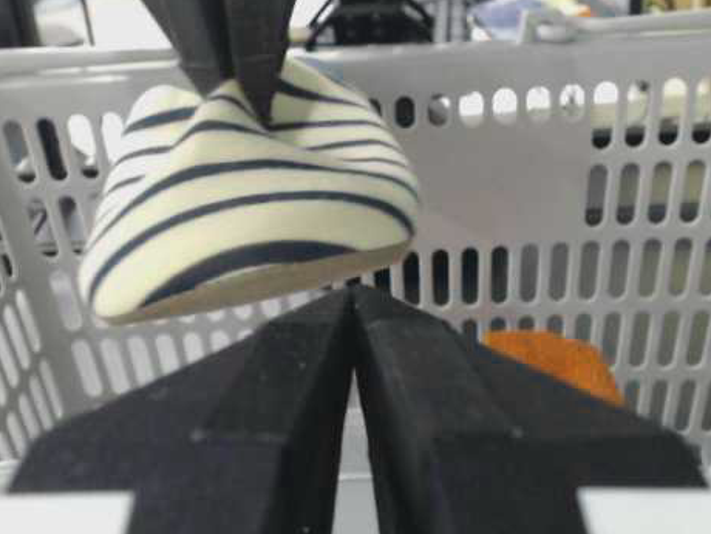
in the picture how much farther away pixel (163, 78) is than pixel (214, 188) 0.183 m
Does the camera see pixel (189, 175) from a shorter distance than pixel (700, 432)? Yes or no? Yes
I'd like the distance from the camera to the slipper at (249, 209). 0.199 m
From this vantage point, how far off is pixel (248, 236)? 0.197 m
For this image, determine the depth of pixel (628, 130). 0.388 m
